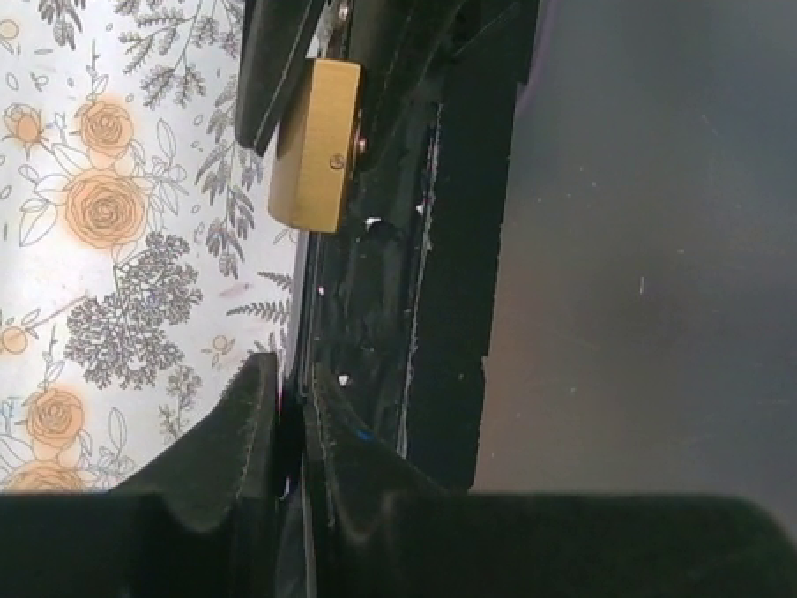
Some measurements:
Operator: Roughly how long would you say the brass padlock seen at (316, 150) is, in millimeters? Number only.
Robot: 26
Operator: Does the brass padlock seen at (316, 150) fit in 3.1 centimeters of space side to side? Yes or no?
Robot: yes
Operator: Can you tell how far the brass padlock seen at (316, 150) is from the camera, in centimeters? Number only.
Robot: 10.7
